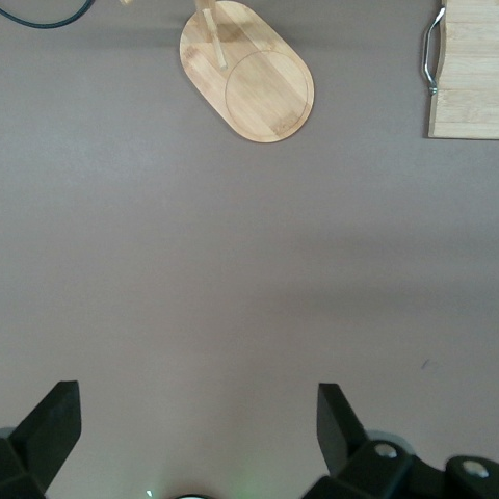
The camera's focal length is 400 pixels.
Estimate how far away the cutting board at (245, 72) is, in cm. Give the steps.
Real size: about 13.5 cm
Opposite edges: (211, 104), (282, 39)
Apparent size = sqrt((282 - 211)^2 + (104 - 39)^2) = 96 px
Depth = focal length * real size / apparent size = 400 * 13.5 / 96 = 56.2 cm
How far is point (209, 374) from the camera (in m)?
0.661
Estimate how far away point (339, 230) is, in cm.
62.2
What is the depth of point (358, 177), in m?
0.608
